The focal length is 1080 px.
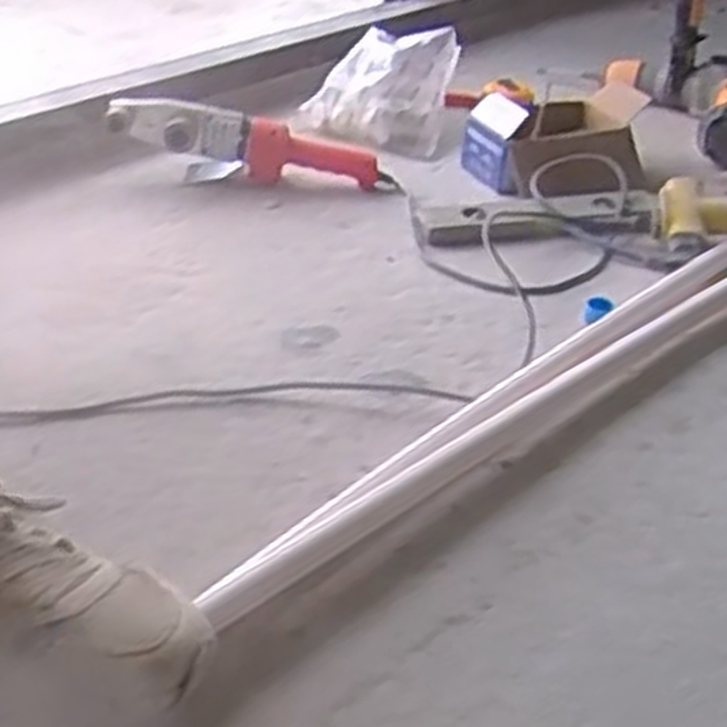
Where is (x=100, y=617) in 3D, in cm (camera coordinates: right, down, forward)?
(-15.0, 14.4, 60.7)

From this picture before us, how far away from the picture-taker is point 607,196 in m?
1.32

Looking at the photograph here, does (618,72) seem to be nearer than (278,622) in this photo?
No

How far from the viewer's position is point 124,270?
3.766 feet

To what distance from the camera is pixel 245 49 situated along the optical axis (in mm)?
1599

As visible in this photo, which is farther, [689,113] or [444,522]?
[689,113]

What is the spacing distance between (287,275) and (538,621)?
19.22 inches

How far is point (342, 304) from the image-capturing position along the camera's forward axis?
1.10 metres

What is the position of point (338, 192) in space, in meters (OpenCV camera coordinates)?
(-0.032, -0.207, 1.302)

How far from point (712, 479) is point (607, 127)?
2.117 feet

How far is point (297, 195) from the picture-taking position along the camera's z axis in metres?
1.31

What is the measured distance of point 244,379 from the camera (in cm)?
98.9

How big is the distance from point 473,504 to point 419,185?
1.838 ft

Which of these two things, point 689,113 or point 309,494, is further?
point 689,113

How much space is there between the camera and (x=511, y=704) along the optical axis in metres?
0.74

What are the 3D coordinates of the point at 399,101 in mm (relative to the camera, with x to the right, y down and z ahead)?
(47, -359, 1479)

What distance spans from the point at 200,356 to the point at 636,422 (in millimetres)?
399

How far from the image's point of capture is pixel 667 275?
1231 millimetres

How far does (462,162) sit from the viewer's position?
1402 mm

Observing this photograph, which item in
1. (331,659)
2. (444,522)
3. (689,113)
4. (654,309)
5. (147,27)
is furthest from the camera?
(147,27)

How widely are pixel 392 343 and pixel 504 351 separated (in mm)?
107

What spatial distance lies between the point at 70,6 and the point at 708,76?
1.23 metres

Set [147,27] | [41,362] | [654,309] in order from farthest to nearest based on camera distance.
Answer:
[147,27] > [654,309] > [41,362]
